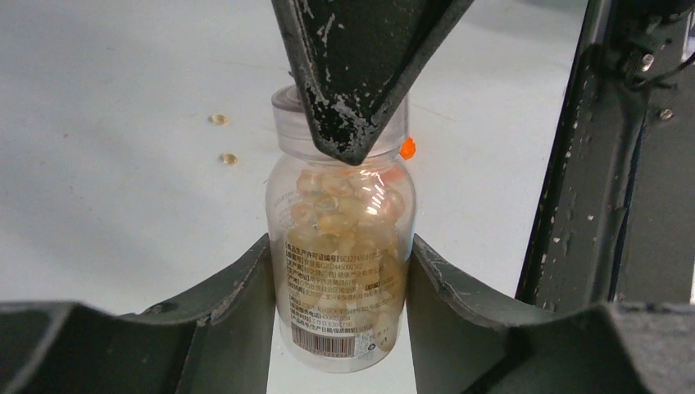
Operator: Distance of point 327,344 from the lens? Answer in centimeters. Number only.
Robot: 11.4
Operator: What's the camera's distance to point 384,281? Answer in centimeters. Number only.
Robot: 11.1
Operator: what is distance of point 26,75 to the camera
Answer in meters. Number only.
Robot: 0.374
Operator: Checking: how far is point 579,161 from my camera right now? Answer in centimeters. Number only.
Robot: 32.6
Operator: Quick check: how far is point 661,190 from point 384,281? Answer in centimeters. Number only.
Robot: 33.7
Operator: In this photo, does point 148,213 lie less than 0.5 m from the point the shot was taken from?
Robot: yes
